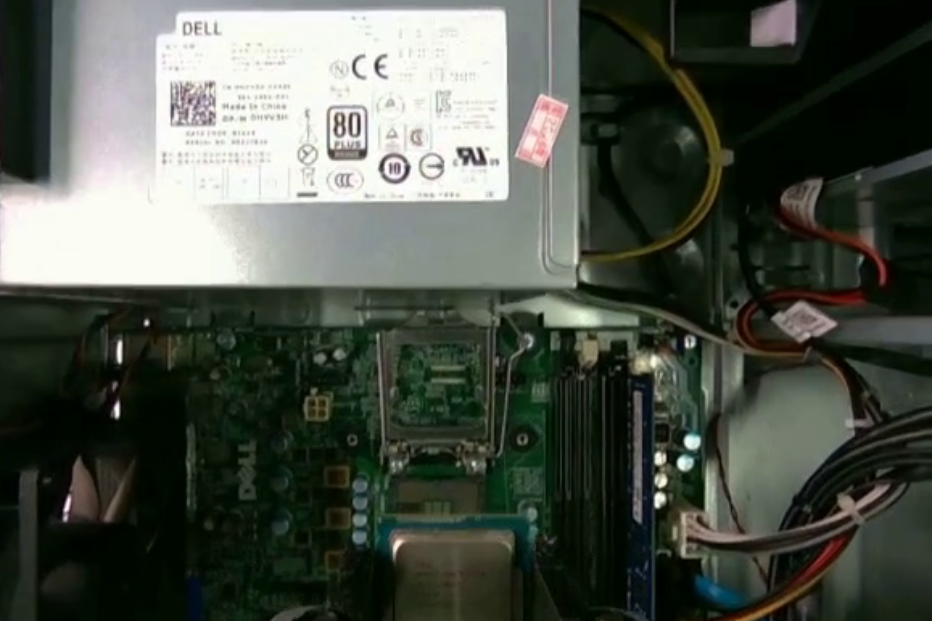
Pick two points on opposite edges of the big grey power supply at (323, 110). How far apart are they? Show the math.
True span ≈ 11.6 cm
Endpoints: (52, 110), (577, 110)
Apparent span = 577 - 52 = 525 px
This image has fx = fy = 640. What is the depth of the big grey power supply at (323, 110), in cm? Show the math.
Distance = focal length · true span / apparent span = 640 · 11.6 / 525 = 14.1 cm
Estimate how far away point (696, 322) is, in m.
0.274
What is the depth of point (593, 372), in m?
0.273
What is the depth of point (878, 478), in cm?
22.4
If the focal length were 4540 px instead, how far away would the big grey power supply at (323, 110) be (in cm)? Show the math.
Distance = focal length · true span / apparent span = 4540 · 11.6 / 525 = 100.3 cm
